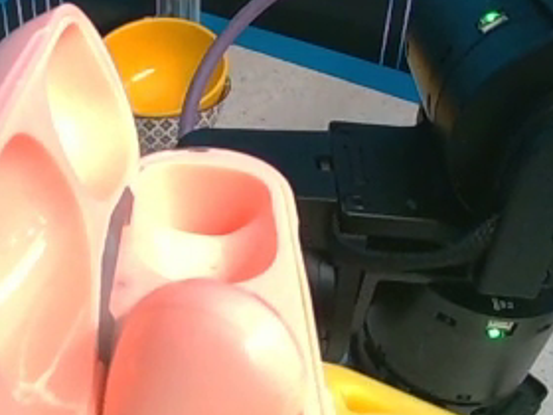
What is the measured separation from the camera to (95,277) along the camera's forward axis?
0.228ft

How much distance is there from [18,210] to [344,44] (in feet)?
2.563

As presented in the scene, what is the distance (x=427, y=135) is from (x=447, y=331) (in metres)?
0.060

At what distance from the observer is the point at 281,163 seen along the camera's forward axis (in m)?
0.228

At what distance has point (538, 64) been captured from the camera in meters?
0.178

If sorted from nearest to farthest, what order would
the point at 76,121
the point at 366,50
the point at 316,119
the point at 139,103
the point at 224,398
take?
the point at 224,398 < the point at 76,121 < the point at 139,103 < the point at 316,119 < the point at 366,50

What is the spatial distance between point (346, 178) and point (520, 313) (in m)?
0.059

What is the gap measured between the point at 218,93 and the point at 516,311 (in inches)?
15.62

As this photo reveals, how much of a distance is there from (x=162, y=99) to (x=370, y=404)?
559 mm

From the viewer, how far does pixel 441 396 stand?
254mm

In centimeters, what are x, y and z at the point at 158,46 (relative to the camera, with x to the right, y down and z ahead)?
(-9.7, -13.3, 62.4)

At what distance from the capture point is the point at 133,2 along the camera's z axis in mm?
839

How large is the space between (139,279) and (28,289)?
1.9cm

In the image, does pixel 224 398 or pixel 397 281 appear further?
pixel 397 281

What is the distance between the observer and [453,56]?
198 millimetres

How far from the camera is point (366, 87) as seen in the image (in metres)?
0.744

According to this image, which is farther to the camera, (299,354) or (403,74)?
(403,74)

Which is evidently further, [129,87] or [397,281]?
[129,87]

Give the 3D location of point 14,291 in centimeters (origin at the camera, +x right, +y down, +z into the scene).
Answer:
(-2.0, 0.6, 5.8)

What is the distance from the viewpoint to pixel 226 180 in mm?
97

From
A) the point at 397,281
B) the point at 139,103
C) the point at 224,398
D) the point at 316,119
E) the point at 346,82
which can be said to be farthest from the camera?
the point at 346,82

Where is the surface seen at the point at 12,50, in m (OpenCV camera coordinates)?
(-0.026, -0.015, 0.073)

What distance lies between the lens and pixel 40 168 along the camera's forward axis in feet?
0.217
